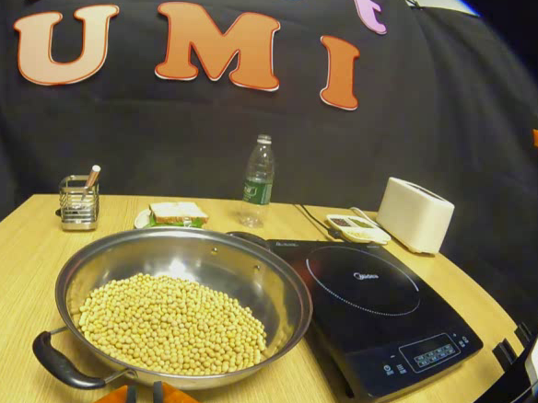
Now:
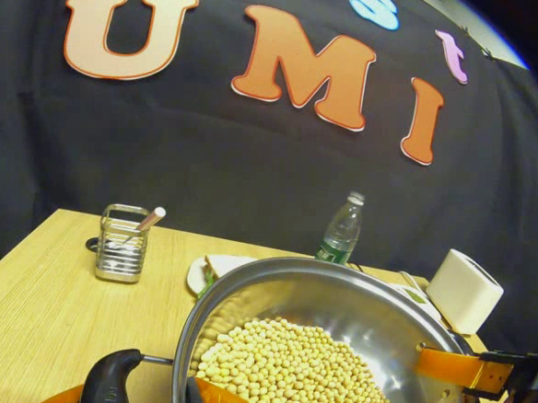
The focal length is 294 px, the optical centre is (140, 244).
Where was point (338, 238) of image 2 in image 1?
[259, 175]
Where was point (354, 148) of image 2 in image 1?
[274, 105]
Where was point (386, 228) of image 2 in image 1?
[327, 169]
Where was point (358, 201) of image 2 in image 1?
[266, 141]
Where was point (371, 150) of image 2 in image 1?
[291, 104]
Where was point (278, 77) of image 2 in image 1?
[193, 59]
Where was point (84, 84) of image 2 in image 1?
[38, 92]
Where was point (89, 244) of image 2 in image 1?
[58, 212]
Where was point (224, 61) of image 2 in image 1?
[146, 54]
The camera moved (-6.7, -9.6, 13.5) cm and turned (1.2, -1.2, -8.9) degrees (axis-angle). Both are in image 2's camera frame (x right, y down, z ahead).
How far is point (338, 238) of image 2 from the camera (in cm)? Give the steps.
In image 1: (259, 175)
Lens distortion: too large to triangulate
Estimated depth ≈ 43.1 cm
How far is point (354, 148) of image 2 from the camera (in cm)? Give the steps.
In image 1: (274, 105)
Lens distortion: too large to triangulate
Estimated depth ≈ 53.6 cm
